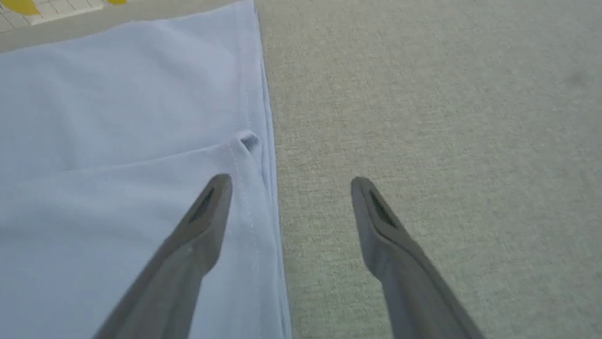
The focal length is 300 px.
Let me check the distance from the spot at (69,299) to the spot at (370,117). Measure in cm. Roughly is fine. Estimated: 20 centimeters.
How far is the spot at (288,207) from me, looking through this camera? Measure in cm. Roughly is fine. Maybe 17 centimeters.
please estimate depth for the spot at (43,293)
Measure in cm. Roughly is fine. It's 15 centimeters away.
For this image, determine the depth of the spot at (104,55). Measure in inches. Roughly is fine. 10 inches or so.
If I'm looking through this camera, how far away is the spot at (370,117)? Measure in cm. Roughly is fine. Its depth is about 20 centimeters.
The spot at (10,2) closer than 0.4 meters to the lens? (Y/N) N
